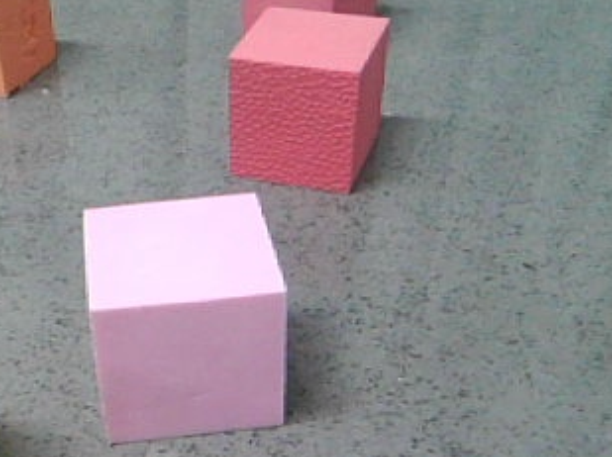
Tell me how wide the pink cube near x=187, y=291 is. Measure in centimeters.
around 6.1 centimeters
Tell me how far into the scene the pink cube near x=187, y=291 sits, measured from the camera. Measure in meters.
around 0.305 meters
